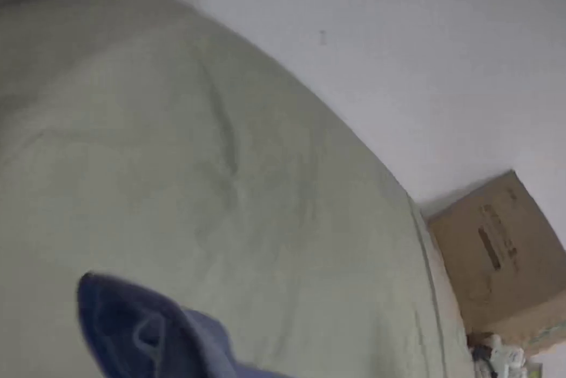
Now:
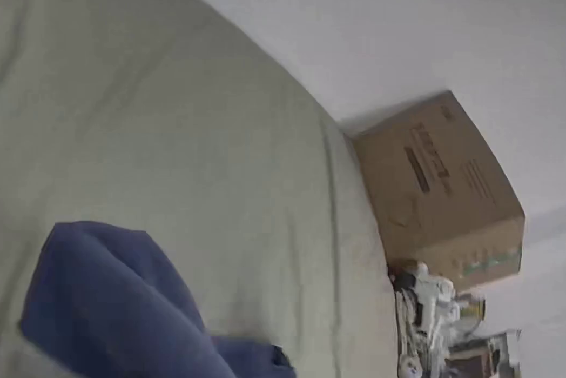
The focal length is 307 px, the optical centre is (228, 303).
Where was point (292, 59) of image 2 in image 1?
[382, 148]
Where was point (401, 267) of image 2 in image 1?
[478, 340]
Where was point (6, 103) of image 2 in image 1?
[239, 200]
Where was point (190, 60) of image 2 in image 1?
[328, 162]
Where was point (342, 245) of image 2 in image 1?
[440, 325]
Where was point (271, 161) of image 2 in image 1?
[393, 256]
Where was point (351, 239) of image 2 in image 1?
[444, 319]
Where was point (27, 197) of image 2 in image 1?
[278, 293]
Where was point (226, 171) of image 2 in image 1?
[374, 269]
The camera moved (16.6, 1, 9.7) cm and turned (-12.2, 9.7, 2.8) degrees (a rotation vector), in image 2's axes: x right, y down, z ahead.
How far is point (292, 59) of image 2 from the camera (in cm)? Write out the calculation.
Match in image 1: (382, 148)
Lens distortion: too large to triangulate
Depth by eye ≈ 80.2 cm
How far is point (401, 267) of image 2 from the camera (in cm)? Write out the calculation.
Match in image 1: (478, 340)
Lens distortion: too large to triangulate
Depth by eye ≈ 90.7 cm
